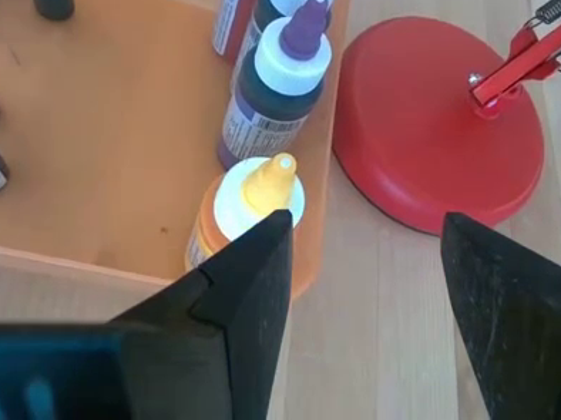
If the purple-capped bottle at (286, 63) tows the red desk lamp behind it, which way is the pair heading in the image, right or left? left
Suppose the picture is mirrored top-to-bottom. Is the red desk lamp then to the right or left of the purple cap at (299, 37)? right
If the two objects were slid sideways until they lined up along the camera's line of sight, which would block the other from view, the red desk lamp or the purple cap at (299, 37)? the purple cap
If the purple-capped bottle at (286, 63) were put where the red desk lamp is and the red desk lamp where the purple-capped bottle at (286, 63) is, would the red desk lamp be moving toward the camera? yes
